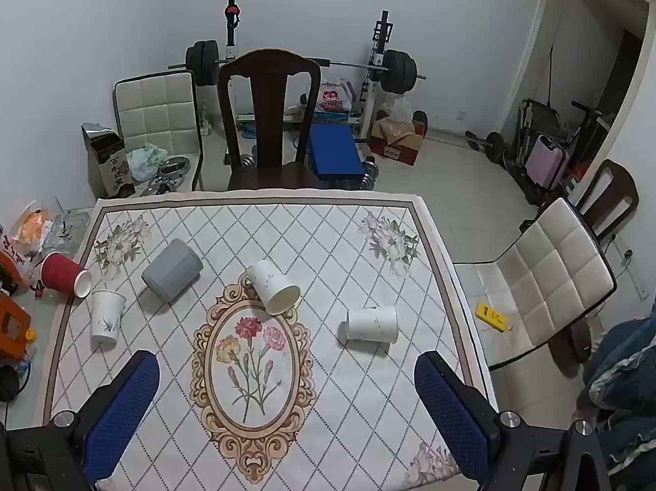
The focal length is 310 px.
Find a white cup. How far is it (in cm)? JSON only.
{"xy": [274, 287], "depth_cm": 53.1}
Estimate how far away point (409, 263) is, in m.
0.659
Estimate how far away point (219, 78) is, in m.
1.022
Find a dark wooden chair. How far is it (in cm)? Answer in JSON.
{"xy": [268, 117], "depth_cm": 119.2}
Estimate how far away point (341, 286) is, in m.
0.617
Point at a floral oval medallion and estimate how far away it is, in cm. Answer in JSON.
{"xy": [253, 375], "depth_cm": 50.2}
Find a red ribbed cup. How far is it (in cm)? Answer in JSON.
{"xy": [66, 275], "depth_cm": 52.3}
